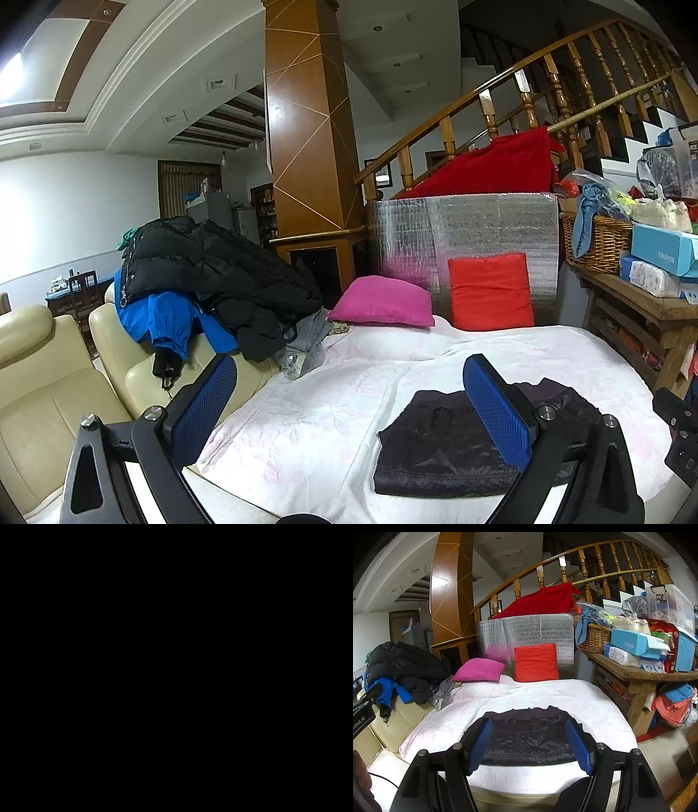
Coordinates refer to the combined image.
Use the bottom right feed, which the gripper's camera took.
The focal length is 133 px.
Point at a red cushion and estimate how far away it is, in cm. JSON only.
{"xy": [536, 663], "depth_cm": 121.9}
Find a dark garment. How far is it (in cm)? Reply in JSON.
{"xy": [529, 739], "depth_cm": 47.8}
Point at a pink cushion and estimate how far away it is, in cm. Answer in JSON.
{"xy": [479, 670], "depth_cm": 97.6}
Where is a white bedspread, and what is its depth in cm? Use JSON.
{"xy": [504, 702], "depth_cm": 85.5}
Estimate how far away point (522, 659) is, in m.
1.269
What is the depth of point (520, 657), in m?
1.278
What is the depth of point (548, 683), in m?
1.076
